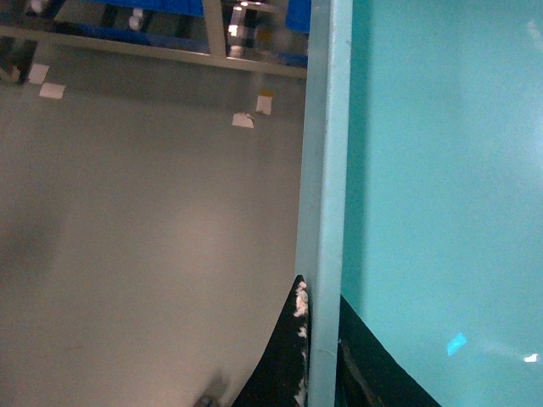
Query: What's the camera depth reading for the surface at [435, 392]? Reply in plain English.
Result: Looks like 6in.
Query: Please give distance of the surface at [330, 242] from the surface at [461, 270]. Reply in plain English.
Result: approx 4in
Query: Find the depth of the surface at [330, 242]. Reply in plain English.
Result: Maybe 3in.
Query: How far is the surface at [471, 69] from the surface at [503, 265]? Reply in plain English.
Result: That's roughly 4in.
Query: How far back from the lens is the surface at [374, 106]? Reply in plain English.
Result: About 6in from the camera.
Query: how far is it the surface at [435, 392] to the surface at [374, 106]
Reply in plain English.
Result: Roughly 5in in a straight line.
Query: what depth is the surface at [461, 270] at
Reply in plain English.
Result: I'd say 6in.
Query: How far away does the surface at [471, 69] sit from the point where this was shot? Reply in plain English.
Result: 7in, roughly.
